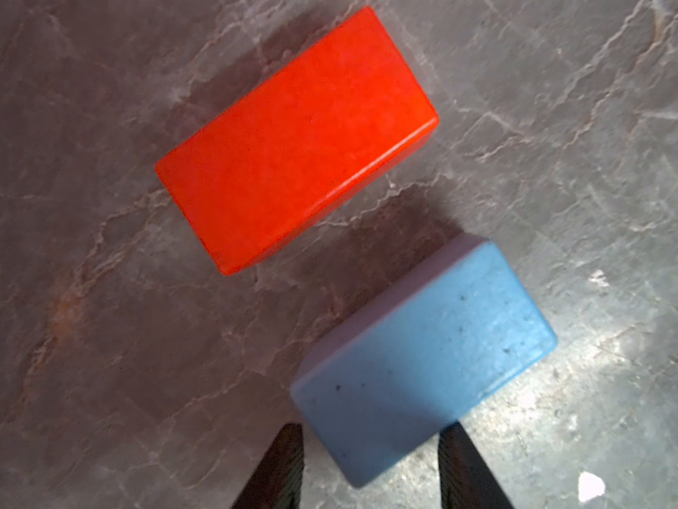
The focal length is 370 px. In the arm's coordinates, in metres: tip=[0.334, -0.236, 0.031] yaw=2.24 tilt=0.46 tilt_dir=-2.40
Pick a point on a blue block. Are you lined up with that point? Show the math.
Blue block: pixel (394, 375)
Spot straight below the gripper: (371, 440)
Error right in the image ≈ 0.006 m
Error up in the image ≈ 0.019 m
Image right, in the arm's axes = (cos(yaw), sin(yaw)) = (cos(2.24), sin(2.24)) = (-0.620, 0.784)
Image up, in the arm's axes = (-sin(yaw), cos(yaw)) = (-0.784, -0.620)
Move = error right × image right + error up × image up = 0.006 × (-0.620, 0.784) + 0.019 × (-0.784, -0.620) = (-0.019, -0.007) m
New position = tip + move = (0.334, -0.236) + (-0.019, -0.007) = (0.315, -0.243) m
Length of the move = √((-0.019)² + (-0.007)²) = 0.02025 m
Lined up (within 0.02 m)? 0.02025 ≥ 0.02, so no
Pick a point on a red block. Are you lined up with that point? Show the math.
Red block: pixel (342, 114)
Spot straight below the gripper: (371, 440)
Error right in the image ≈ -0.005 m
Error up in the image ≈ 0.074 m
Image right, in the arm's axes = (cos(yaw), sin(yaw)) = (cos(2.24), sin(2.24)) = (-0.620, 0.784)
Image up, in the arm's axes = (-sin(yaw), cos(yaw)) = (-0.784, -0.620)
Move = error right × image right + error up × image up = -0.005 × (-0.620, 0.784) + 0.074 × (-0.784, -0.620) = (-0.055, -0.050) m
New position = tip + move = (0.334, -0.236) + (-0.055, -0.050) = (0.279, -0.286) m
Length of the move = √((-0.055)² + (-0.050)²) = 0.074 m
Lined up (within 0.02 m)? 0.074 ≥ 0.02, so no
